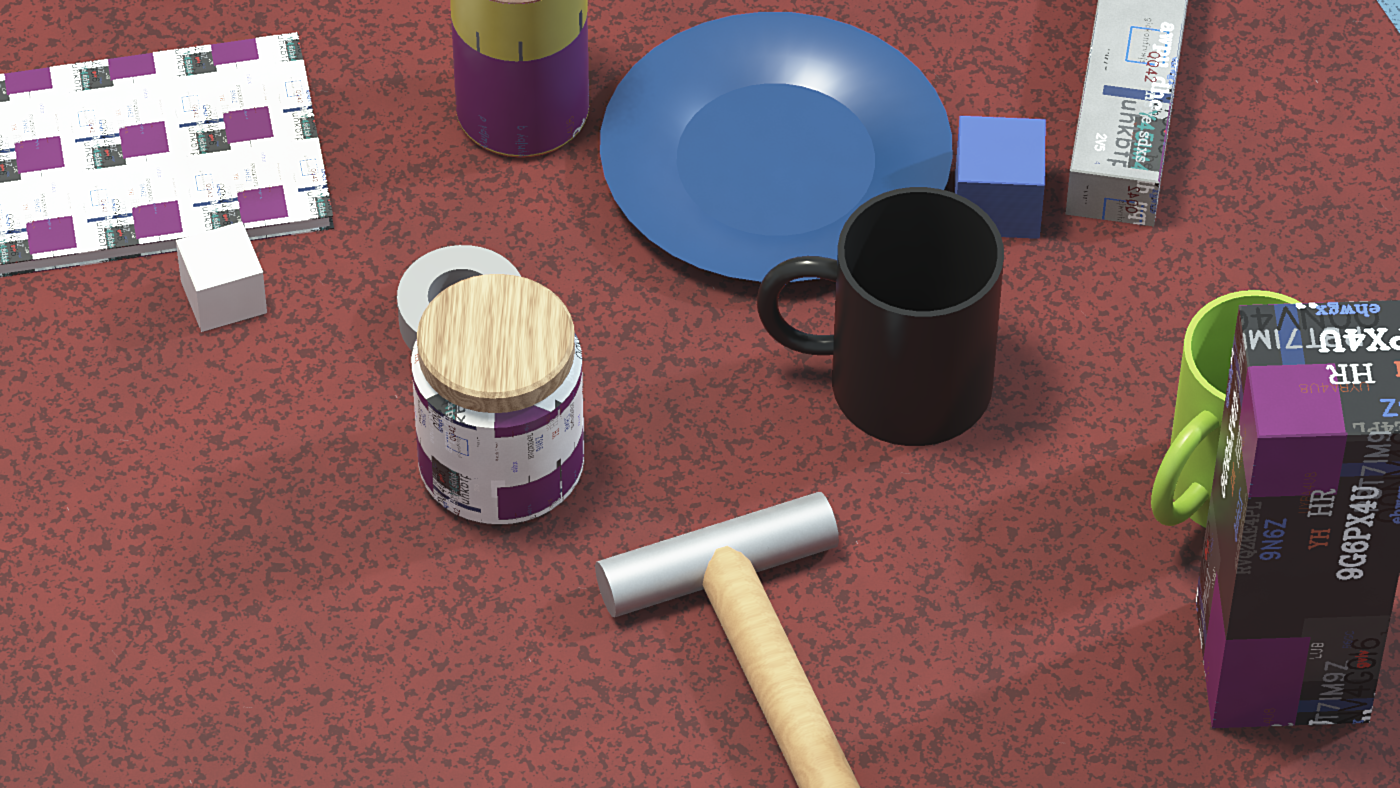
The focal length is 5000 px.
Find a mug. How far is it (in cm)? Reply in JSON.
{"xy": [876, 328], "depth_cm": 229.3}
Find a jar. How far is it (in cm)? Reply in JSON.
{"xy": [498, 399], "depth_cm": 224.8}
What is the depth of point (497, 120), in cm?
243.6
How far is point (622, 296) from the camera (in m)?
2.409
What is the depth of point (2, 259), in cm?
240.7
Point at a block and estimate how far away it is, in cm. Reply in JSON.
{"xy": [221, 276], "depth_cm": 237.3}
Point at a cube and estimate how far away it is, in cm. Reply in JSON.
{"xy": [1003, 171], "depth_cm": 240.3}
